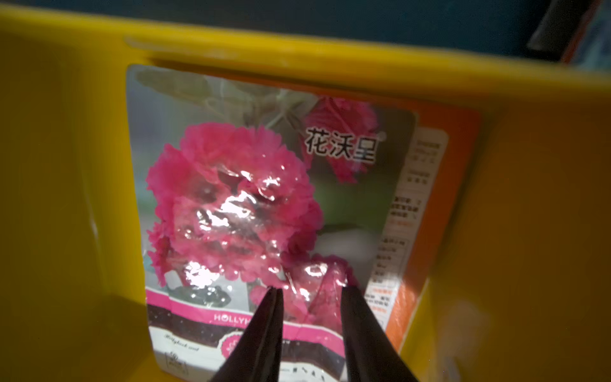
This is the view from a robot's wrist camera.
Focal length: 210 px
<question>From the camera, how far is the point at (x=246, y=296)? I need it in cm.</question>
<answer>10.7 centimetres</answer>
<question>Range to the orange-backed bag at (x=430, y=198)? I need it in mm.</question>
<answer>89 millimetres</answer>
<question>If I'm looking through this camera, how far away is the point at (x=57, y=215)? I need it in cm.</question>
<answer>11.5 centimetres</answer>
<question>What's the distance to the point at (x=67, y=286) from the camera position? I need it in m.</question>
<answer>0.125 metres</answer>
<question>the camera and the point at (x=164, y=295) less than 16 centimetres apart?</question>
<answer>yes</answer>
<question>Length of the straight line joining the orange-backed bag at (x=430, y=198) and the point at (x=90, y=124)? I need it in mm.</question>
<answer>173 millimetres</answer>
